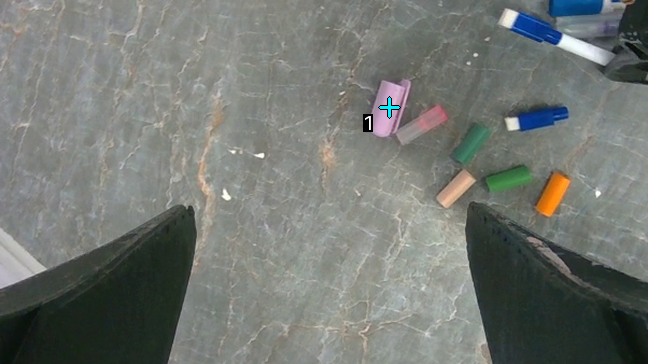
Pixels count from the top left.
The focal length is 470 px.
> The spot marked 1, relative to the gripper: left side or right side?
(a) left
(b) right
b
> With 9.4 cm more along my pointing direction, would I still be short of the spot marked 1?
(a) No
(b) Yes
b
